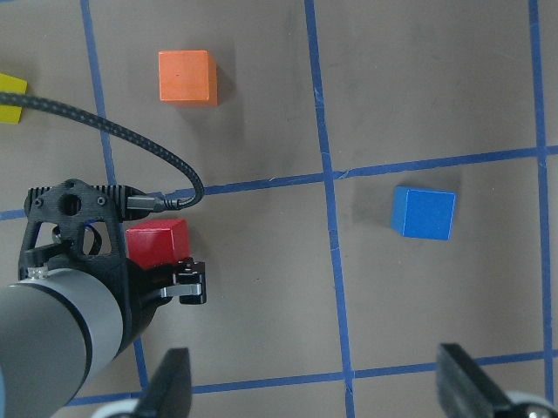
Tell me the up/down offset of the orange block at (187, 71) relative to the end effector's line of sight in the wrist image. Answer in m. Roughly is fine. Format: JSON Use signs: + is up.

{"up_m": 0.16}

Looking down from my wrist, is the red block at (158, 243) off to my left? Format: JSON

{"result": true}

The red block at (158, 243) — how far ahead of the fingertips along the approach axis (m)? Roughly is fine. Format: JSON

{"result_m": 0.24}

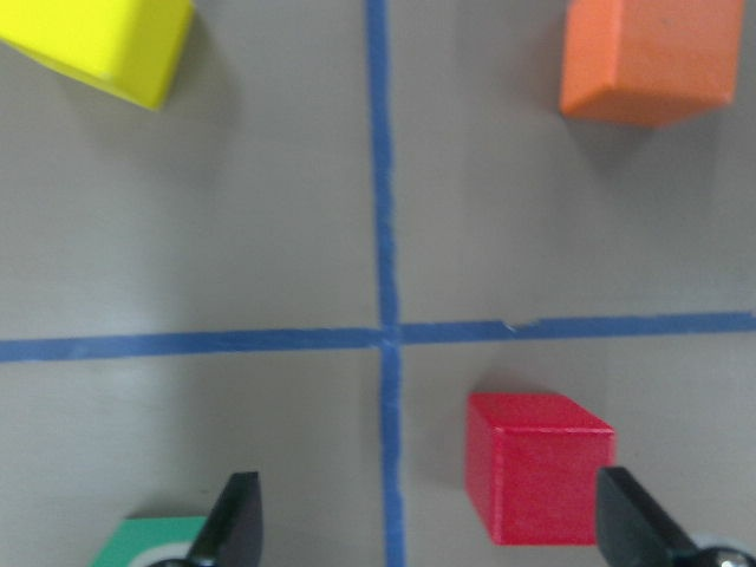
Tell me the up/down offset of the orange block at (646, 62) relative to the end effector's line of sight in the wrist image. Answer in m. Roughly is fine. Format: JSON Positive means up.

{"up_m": 0.13}

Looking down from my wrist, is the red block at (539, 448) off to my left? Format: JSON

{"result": false}

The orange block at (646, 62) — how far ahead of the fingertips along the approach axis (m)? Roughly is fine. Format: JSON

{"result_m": 0.05}

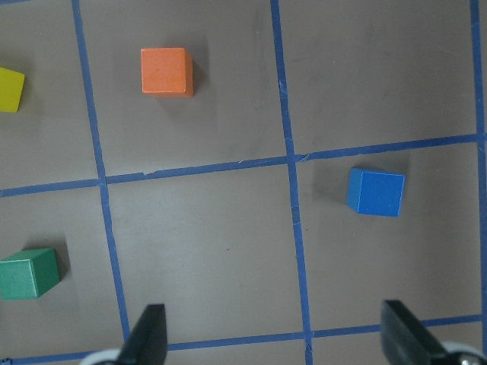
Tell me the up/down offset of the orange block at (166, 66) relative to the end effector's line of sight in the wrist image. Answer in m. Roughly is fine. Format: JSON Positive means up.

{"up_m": 0.16}

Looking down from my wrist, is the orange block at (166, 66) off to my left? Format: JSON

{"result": true}

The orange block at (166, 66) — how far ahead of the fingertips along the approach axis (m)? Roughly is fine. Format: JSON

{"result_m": 0.25}

